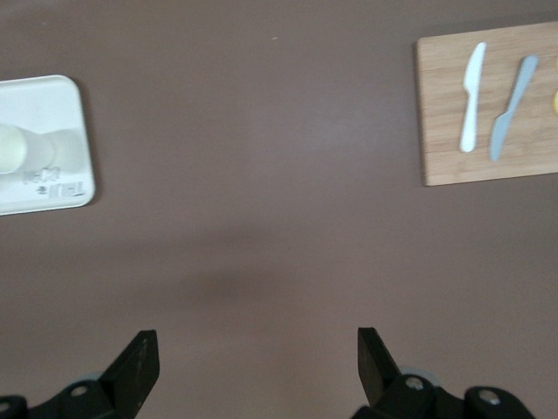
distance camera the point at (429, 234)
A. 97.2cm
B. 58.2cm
B
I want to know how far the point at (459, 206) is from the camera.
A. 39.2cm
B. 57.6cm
B
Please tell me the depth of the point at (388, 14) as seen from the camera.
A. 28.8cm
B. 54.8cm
B
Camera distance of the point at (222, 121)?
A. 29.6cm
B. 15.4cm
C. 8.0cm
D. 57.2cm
D
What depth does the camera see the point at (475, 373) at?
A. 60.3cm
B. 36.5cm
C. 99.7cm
A
